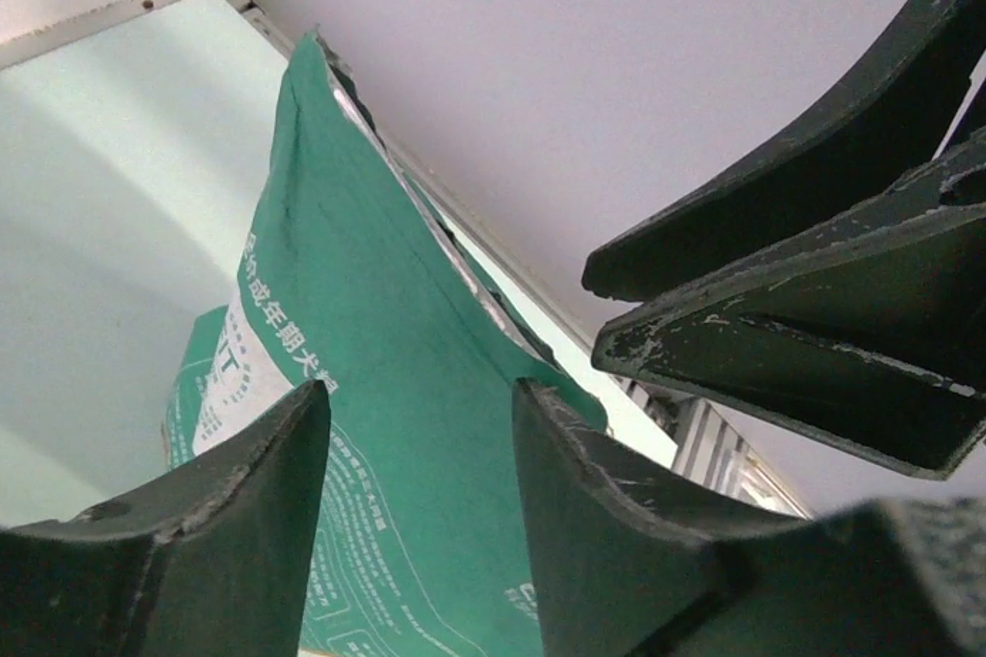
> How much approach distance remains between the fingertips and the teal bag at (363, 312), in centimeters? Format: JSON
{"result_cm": 2.9}
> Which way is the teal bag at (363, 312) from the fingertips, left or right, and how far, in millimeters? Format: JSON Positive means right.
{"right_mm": -14}
